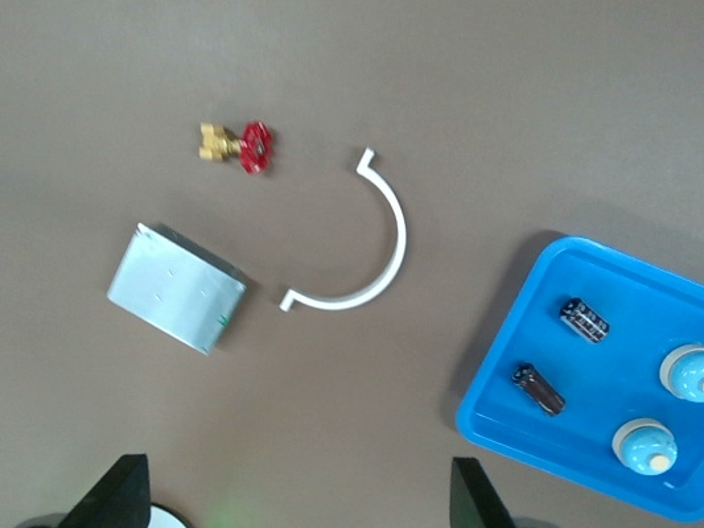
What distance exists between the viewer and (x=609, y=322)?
1.914 feet

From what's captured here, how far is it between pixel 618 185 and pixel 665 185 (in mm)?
47

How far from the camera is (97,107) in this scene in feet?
1.80

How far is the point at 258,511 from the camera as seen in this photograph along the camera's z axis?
0.66m

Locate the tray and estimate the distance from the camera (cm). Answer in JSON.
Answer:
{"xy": [618, 364], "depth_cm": 59.5}

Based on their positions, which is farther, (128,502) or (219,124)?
(219,124)

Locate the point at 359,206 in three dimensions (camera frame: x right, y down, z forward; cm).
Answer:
(0.8, -6.2, 56.5)

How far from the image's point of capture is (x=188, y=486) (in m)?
0.66

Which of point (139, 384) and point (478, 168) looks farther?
point (139, 384)

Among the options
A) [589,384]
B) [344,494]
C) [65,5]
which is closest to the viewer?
[65,5]

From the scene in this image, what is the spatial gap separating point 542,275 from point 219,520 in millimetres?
522

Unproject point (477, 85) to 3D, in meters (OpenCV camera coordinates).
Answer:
(0.127, -0.181, 0.532)

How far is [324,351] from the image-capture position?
606 millimetres

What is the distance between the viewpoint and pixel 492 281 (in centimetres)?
57.9

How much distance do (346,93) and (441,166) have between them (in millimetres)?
126

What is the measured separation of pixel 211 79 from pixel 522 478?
596mm

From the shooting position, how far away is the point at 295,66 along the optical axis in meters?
0.53

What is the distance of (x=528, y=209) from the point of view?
22.01 inches
